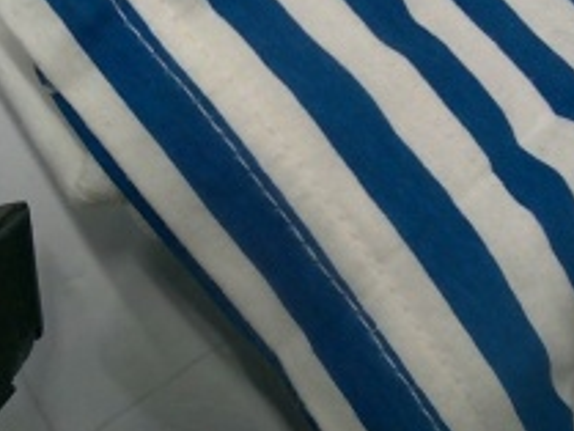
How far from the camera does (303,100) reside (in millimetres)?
83

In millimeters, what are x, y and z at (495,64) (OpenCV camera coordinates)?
(33, -24, 93)

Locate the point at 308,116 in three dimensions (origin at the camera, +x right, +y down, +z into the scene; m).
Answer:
(0.003, -0.014, 0.082)

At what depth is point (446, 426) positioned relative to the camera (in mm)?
80

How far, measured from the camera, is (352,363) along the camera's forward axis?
0.08 m

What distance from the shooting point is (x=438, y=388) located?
80 mm

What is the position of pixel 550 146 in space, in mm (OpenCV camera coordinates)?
(39, -10, 88)

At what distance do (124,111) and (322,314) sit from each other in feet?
0.13

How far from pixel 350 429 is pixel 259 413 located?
26 millimetres

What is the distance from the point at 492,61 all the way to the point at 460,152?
0.063ft

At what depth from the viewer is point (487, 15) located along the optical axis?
97 millimetres

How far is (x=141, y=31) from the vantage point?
0.268 feet

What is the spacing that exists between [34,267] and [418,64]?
6.5 centimetres

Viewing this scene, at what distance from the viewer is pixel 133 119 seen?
8.0 centimetres

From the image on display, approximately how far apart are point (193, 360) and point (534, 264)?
58 mm

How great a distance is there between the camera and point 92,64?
0.08m

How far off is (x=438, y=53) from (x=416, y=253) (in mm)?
32

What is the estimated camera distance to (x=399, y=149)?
0.273 feet
